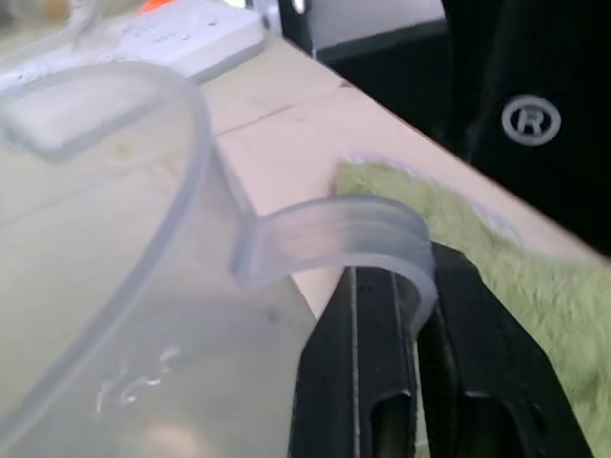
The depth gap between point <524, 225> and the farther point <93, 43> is one hundred thirty-eight millimetres.
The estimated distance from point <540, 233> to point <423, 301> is one hundred fifty-eight millimetres.
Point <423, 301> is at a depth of seventy-one millimetres.
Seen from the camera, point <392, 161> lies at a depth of two hundred sixty-two millimetres.
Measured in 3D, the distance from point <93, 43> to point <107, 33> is fourteen millimetres.
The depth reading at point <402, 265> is seventy-three millimetres.
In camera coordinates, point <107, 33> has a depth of three hundred fifty-three millimetres.
